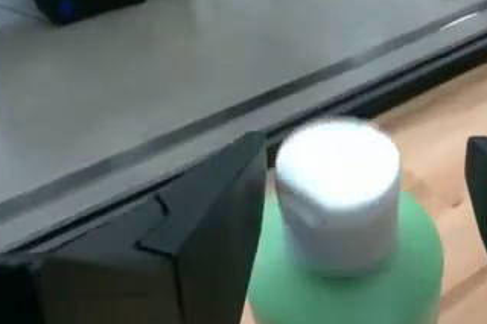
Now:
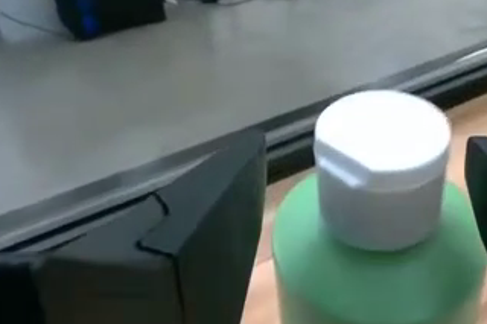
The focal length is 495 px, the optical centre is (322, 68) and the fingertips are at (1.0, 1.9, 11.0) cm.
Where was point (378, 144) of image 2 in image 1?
[337, 178]
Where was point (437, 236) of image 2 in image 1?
[396, 256]
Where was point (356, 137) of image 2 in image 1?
[319, 172]
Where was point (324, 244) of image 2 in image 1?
[290, 274]
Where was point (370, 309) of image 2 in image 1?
out of view
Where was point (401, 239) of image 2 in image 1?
[358, 267]
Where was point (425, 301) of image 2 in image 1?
[384, 317]
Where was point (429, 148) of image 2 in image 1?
[381, 180]
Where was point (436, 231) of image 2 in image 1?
[391, 257]
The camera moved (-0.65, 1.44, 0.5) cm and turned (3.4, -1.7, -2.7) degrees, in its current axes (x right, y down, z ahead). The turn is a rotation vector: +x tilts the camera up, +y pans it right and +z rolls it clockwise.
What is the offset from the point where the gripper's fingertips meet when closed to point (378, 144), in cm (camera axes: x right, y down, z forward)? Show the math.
Same point in image 1: (337, 178)
Lens distortion: small
Corrected for the turn = (337, 178) rotated by (-3.4, 1.7, 2.7) degrees = (346, 210)
Shift in y = 210 − 144 = 66 px
Pixels from centre = 210 − 68 = 142 px
Depth = (focal length × move down − pixels from centre × move ahead) ÷ shift = (495 × 1.44 − 142 × 0.5) ÷ 66 = (712.8 − 71) ÷ 66 = 641.8 ÷ 66 = 9.7 cm
Right of the camera = (x − centre x) × depth ÷ focal length = (378 − 322) × 9.7 ÷ 495 = 1.1 cm
Down from the camera = (y − centre y) × depth ÷ focal length = (144 − 68) × 9.7 ÷ 495 = 1.5 cm
Offset = (right, down, depth) − fingertips = (1.1, 1.5, 9.7) − (1.0, 1.9, 11.0) = (0.1, -0.4, -1.3) cm
Would closing now pinch that exact spot? yes
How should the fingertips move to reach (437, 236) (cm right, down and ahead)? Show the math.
Same point in image 1: (396, 256)
Lens distortion: small
Corrected for the turn = (396, 256) rotated by (-3.4, 1.7, 2.7) degrees = (403, 295)
Shift in y = 295 − 236 = 59 px
Pixels from centre = 295 − 68 = 227 px
Depth = (focal length × move down − pixels from centre × move ahead) ÷ shift = (495 × 1.44 − 227 × 0.5) ÷ 59 = (712.8 − 113.5) ÷ 59 = 599.3 ÷ 59 = 10.2 cm
Right of the camera = (x − centre x) × depth ÷ focal length = (437 − 322) × 10.2 ÷ 495 = 2.4 cm
Down from the camera = (y − centre y) × depth ÷ focal length = (236 − 68) × 10.2 ÷ 495 = 3.5 cm
Offset = (right, down, depth) − fingertips = (2.4, 3.5, 10.2) − (1.0, 1.9, 11.0) = (1.4, 1.6, -0.8) cm
Would closing now pinch that exact spot? maybe
